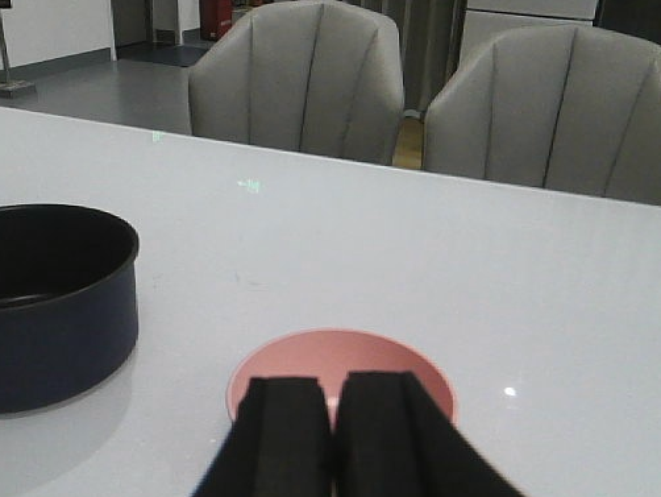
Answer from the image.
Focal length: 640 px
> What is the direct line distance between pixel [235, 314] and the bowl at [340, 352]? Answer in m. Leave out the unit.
0.157
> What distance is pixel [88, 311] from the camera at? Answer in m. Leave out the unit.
0.426
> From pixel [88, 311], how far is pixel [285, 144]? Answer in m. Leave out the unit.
0.955
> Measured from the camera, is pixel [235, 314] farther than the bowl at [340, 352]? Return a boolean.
true
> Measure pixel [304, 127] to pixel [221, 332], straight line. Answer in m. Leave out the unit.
0.863
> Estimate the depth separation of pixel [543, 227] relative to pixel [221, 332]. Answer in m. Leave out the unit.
0.226
